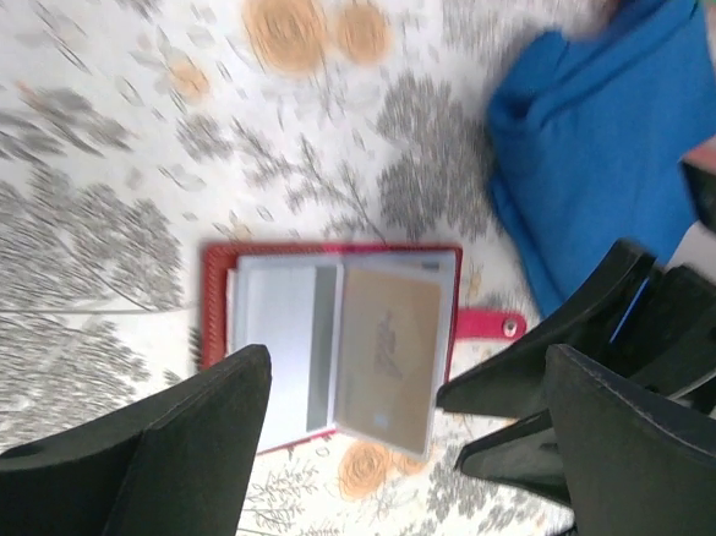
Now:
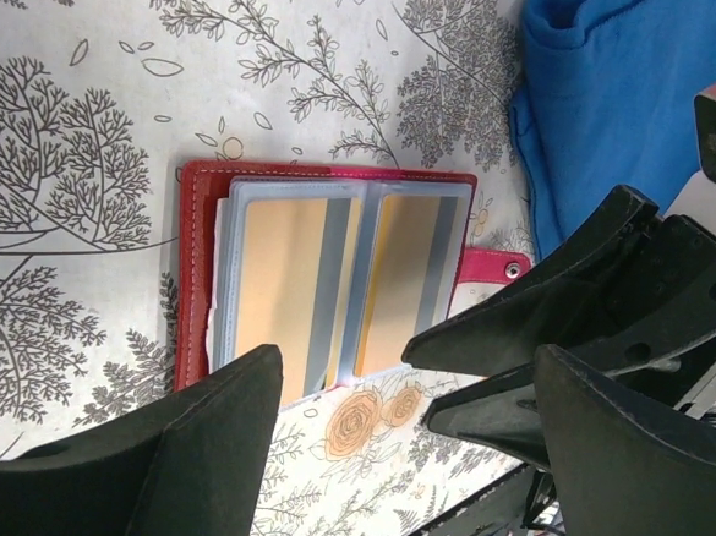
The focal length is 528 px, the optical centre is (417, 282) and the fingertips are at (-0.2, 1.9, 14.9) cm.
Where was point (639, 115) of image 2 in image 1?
[616, 184]
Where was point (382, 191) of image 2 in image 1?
[370, 262]
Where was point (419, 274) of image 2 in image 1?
[413, 333]
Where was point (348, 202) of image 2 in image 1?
[339, 272]
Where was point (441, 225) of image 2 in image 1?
[430, 290]
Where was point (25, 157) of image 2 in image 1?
[97, 247]
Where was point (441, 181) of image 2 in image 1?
[425, 252]
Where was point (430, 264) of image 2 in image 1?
[422, 325]
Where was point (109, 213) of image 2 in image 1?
[152, 283]
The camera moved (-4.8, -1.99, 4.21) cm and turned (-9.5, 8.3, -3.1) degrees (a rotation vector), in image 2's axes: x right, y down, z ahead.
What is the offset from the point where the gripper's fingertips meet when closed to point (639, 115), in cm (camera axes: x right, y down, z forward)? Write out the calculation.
Same point in image 1: (616, 184)
Lens distortion: small
With the camera's turn undone = (616, 184) rotated by (9.5, -8.3, 3.1) degrees = (546, 105)
Parallax in x = 546 - 639 = -93 px
Pixels from centre = 546 - 417 = 129 px
Depth = (focal length · move right - pixels from centre · move ahead) / parallax = (528 · (-4.8) - 129 · 4.21) / (-93) = (-2534.4 - 543.09) / (-93) = -3077.49 / (-93) = 33.1 cm
Right of the camera = (x - centre x) · depth / focal length = (639 - 417) · 33.1 / 528 = 13.9 cm
Down from the camera = (y - centre y) · depth / focal length = (115 - 282) · 33.1 / 528 = -10.5 cm
Offset = (right, down, depth) - fingertips = (13.9, -10.5, 33.1) - (-0.2, 1.9, 14.9) = (14.1, -12.4, 18.2) cm
Would closing now pinch that exact spot? no
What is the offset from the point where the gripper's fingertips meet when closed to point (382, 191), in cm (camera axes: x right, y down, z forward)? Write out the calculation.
Same point in image 1: (370, 262)
Lens distortion: small
With the camera's turn undone = (370, 262) rotated by (9.5, -8.3, 3.1) degrees = (293, 166)
Parallax in x = 293 - 382 = -89 px
Pixels from centre = 293 - 417 = -124 px
Depth = (focal length · move right - pixels from centre · move ahead) / parallax = (528 · (-4.8) - (-124) · 4.21) / (-89) = (-2534.4 - (-522.04)) / (-89) = -2012.36 / (-89) = 22.6 cm
Right of the camera = (x - centre x) · depth / focal length = (382 - 417) · 22.6 / 528 = -1.5 cm
Down from the camera = (y - centre y) · depth / focal length = (191 - 282) · 22.6 / 528 = -3.9 cm
Offset = (right, down, depth) - fingertips = (-1.5, -3.9, 22.6) - (-0.2, 1.9, 14.9) = (-1.3, -5.8, 7.7) cm
Would closing now pinch that exact spot? no
